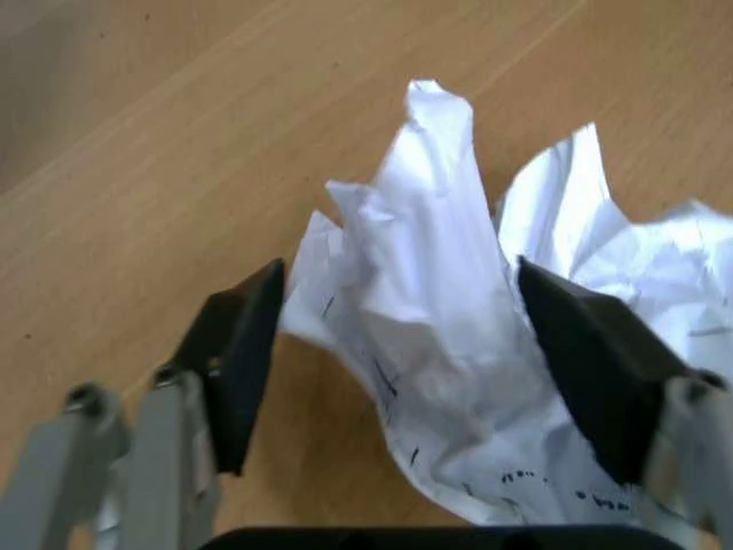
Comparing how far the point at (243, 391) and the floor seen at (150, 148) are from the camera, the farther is the floor seen at (150, 148).
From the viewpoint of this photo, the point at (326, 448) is 144 mm away.
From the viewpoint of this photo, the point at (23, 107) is 250 mm away.
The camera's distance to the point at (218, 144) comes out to 209 mm.
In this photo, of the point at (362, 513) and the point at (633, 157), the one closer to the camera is the point at (362, 513).
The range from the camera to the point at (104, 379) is 162 mm.
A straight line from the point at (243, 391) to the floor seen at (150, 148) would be 176 mm long.
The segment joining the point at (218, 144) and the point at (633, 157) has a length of 212 mm.
